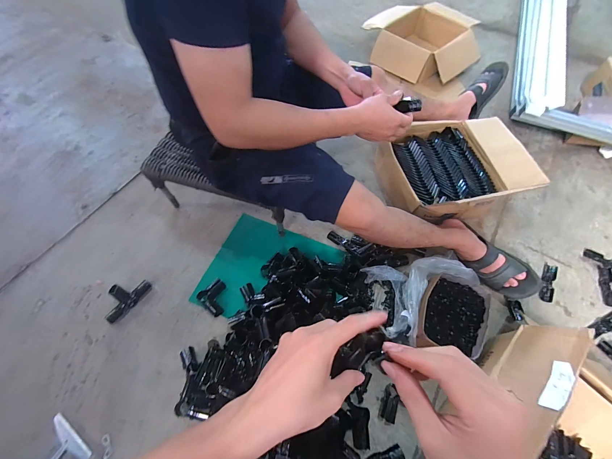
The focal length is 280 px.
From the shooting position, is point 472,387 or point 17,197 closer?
point 472,387

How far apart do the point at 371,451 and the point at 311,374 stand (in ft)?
1.68

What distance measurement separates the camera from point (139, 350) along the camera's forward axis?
2.298ft

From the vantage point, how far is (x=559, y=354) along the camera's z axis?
1.697 feet

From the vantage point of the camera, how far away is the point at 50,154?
3.347ft

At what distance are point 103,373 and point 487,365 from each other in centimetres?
90.8

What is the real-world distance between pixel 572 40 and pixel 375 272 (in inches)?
78.93

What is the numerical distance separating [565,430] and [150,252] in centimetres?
110.3

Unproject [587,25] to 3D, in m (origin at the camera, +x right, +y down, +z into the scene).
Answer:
(1.618, -1.171, 1.590)

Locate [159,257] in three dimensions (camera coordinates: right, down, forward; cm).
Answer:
(-44.0, 8.3, 83.2)

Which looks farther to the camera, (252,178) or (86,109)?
(86,109)

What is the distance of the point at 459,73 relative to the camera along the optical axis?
1.26 m

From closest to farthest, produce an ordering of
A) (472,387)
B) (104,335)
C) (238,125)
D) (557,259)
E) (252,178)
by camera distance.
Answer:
(472,387), (238,125), (252,178), (104,335), (557,259)

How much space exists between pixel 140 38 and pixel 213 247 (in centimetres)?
53.5

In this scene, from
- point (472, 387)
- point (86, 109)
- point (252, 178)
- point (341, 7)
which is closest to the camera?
point (472, 387)

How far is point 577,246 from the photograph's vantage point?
874 mm

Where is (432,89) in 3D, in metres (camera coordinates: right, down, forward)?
(0.579, -0.641, 1.268)

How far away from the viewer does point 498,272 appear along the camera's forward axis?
2.522 feet

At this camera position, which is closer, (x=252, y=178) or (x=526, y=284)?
(x=252, y=178)

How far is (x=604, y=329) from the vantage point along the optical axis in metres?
0.76

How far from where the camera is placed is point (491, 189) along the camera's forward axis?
847 mm

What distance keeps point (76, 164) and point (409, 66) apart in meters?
1.39

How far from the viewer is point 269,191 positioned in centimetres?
63.6
